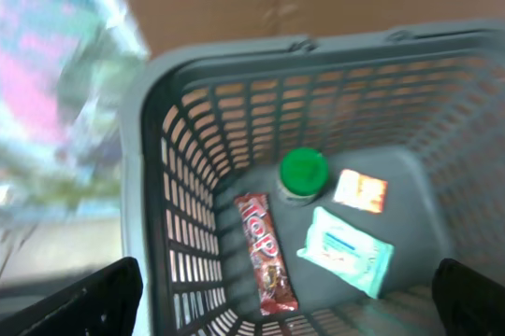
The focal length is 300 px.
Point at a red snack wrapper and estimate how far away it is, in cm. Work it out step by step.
Location: (278, 299)
Opposite edges: (252, 194), (280, 311)
Apparent size = √((280 - 252)² + (311 - 194)²) = 120 px
Real size ≈ 17.1 cm
Depth = focal length · real size / apparent size = 300 · 17.1 / 120 = 42.8 cm
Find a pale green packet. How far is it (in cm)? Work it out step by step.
Location: (342, 248)
Opposite edges: (308, 231), (384, 273)
Apparent size = √((384 - 308)² + (273 - 231)²) = 87 px
Real size ≈ 12.7 cm
Depth = focal length · real size / apparent size = 300 · 12.7 / 87 = 43.8 cm
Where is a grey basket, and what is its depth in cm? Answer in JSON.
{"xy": [434, 105], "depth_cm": 42.6}
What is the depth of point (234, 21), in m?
0.423
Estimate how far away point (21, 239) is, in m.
1.082
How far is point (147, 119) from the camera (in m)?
0.255
